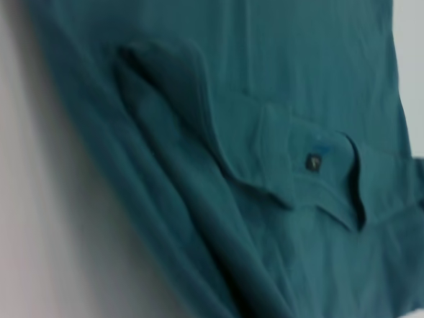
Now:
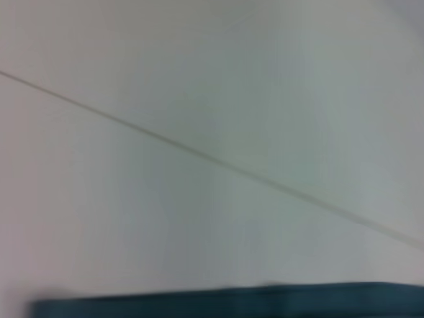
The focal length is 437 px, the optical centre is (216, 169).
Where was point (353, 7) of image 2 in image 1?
out of view
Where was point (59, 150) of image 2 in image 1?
out of view
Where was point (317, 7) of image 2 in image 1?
out of view
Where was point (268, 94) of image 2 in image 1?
out of view
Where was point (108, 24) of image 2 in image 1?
out of view
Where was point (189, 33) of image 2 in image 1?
out of view
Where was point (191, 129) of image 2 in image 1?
out of view
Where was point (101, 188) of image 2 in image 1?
out of view
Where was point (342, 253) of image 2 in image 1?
out of view
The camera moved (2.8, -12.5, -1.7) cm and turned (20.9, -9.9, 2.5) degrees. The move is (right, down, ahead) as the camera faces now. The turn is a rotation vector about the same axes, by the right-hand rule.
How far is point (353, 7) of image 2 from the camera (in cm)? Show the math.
In image 1: out of view, so can't triangulate
Estimated depth ≈ 86.4 cm
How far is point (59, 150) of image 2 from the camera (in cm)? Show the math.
In image 1: out of view, so can't triangulate
Estimated depth ≈ 30.9 cm
